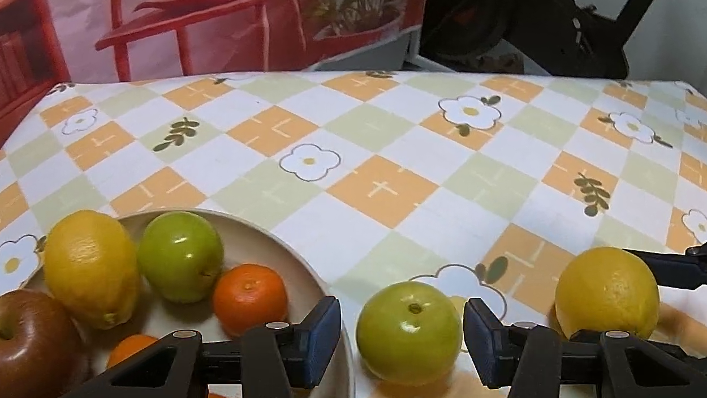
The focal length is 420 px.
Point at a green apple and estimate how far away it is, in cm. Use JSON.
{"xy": [409, 339], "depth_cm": 16.9}
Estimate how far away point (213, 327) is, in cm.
19.4
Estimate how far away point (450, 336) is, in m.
0.175
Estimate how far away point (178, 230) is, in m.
0.185
